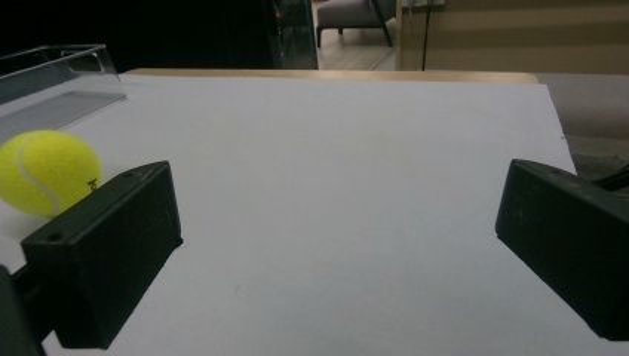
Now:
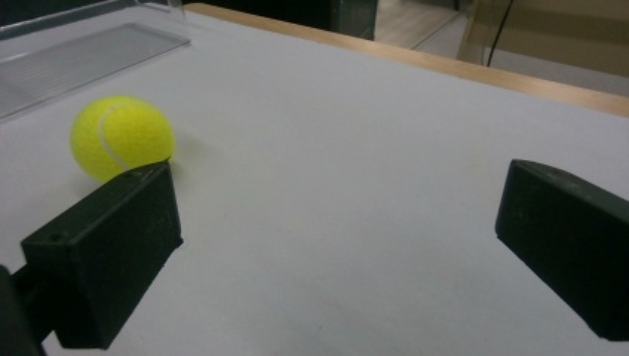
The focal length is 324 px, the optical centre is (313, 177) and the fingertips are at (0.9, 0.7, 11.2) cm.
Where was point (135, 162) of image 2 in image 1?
[56, 184]
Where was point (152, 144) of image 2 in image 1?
[72, 166]
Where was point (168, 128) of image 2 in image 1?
[90, 153]
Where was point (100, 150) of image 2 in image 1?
[19, 177]
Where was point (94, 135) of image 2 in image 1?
[11, 164]
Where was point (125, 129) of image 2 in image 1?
[43, 155]
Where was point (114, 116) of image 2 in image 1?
[31, 144]
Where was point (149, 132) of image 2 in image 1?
[68, 156]
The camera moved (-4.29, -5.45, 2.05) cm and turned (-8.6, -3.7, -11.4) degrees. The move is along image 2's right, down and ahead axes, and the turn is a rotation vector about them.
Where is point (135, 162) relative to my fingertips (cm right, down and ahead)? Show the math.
Match in image 1: (56, 184)
Lens distortion: small
Without the rotation = (56, 184) rotated by (8.6, 3.7, 11.4) degrees = (92, 89)
Parallax in y = 89 - 162 = -73 px
Pixels from centre = 89 - 177 = -88 px
Depth = (focal length × move down - pixels from centre × move ahead) / parallax = (324 × (-5.45) - (-88) × 2.05) / (-73) = (-1765.8 - (-180.4)) / (-73) = -1585.4 / (-73) = 21.7 cm
Right of the camera = (x - centre x) × depth / focal length = (135 - 313) × 21.7 / 324 = -11.9 cm
Down from the camera = (y - centre y) × depth / focal length = (162 - 177) × 21.7 / 324 = -1.0 cm
From the fingertips = (right, down, depth) - fingertips = (-11.9, -1.0, 21.7) - (0.9, 0.7, 11.2) = (-12.8, -1.7, 10.5) cm
Between the fingers? no
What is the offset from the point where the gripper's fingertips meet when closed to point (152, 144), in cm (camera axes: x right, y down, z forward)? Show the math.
Match in image 1: (72, 166)
Lens distortion: small
Without the rotation = (72, 166) rotated by (8.6, 3.7, 11.4) degrees = (109, 74)
Parallax in y = 74 - 144 = -70 px
Pixels from centre = 74 - 177 = -103 px
Depth = (focal length × move down - pixels from centre × move ahead) / parallax = (324 × (-5.45) - (-103) × 2.05) / (-70) = (-1765.8 - (-211.15)) / (-70) = -1554.65 / (-70) = 22.2 cm
Right of the camera = (x - centre x) × depth / focal length = (152 - 313) × 22.2 / 324 = -11.0 cm
Down from the camera = (y - centre y) × depth / focal length = (144 - 177) × 22.2 / 324 = -2.3 cm
From the fingertips = (right, down, depth) - fingertips = (-11.0, -2.3, 22.2) - (0.9, 0.7, 11.2) = (-11.9, -3.0, 11.0) cm
Between the fingers? no
